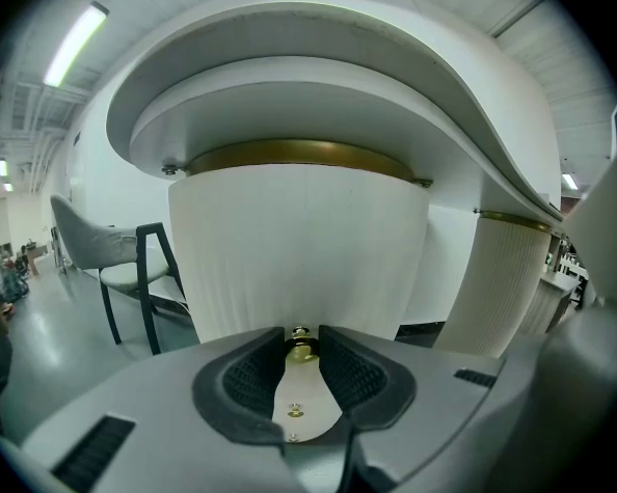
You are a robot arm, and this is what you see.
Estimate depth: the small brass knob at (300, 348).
9.5 centimeters.
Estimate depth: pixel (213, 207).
8.8 centimeters.
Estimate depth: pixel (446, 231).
62.6 centimeters.
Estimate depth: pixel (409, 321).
74.9 centimeters.
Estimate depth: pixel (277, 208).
8.5 centimeters.
